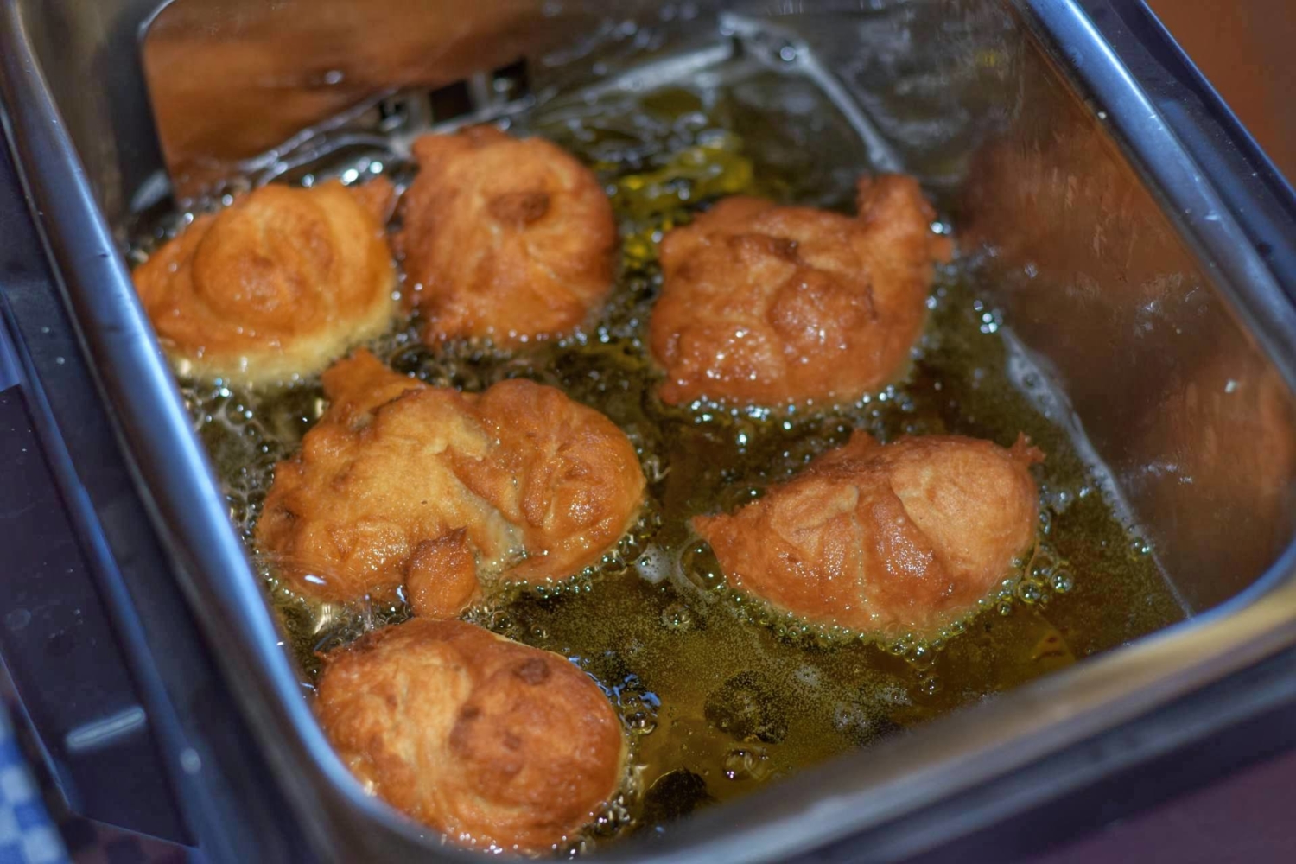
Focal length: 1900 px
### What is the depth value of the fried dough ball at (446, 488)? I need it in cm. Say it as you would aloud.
Forty-five centimetres.

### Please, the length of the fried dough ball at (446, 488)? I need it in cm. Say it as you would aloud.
Nine centimetres.

